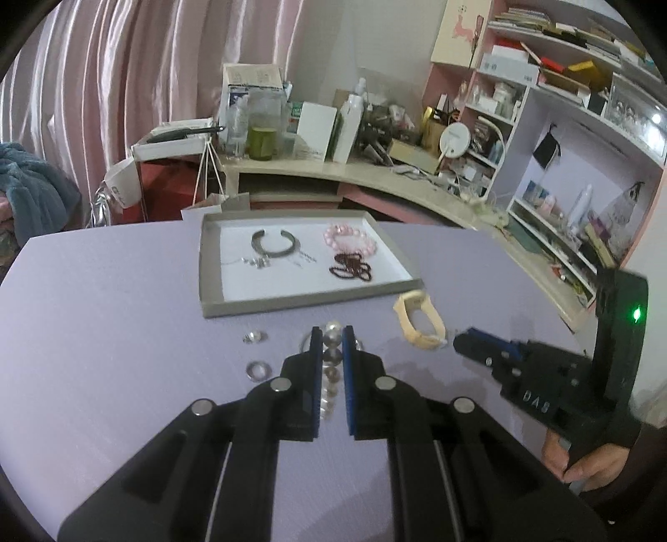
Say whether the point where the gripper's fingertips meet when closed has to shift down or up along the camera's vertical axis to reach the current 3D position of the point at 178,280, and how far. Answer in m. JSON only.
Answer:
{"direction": "up", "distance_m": 0.025}

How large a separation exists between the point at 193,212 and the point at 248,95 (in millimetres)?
380

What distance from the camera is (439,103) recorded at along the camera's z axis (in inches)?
41.20

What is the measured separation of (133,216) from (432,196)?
949mm

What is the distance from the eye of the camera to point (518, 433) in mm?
215

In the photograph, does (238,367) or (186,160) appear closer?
(238,367)

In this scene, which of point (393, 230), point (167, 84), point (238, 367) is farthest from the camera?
point (167, 84)

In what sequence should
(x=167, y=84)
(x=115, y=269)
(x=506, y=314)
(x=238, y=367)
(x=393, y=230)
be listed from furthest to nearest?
1. (x=167, y=84)
2. (x=393, y=230)
3. (x=506, y=314)
4. (x=115, y=269)
5. (x=238, y=367)

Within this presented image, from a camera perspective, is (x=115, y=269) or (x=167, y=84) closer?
(x=115, y=269)

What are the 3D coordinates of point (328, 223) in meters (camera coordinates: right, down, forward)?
(-0.007, -0.090, 0.460)

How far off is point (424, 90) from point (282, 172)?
3.079 feet

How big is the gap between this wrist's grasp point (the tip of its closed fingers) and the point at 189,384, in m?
0.17

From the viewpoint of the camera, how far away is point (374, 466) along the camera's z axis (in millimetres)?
180

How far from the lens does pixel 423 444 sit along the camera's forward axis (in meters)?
0.05

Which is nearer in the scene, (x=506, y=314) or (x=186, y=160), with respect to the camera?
(x=506, y=314)

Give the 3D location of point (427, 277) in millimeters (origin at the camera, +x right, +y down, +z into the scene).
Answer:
(162, 9, 415)

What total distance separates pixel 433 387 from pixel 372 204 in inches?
25.56

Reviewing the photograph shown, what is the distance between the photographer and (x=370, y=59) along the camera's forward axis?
0.83m

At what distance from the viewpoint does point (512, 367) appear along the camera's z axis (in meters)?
0.13

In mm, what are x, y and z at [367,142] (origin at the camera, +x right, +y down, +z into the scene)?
(142, -536, 953)

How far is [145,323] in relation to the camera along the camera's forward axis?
23.1 centimetres

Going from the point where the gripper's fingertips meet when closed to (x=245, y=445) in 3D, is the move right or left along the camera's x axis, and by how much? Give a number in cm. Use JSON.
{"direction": "left", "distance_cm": 2.0}

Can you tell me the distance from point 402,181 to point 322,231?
0.54 m

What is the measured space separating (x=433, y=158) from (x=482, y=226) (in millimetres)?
392

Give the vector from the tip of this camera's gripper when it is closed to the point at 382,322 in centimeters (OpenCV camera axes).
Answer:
(6.4, 2.8, 18.7)

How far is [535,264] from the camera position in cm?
64.0

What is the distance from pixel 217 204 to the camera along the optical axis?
613mm
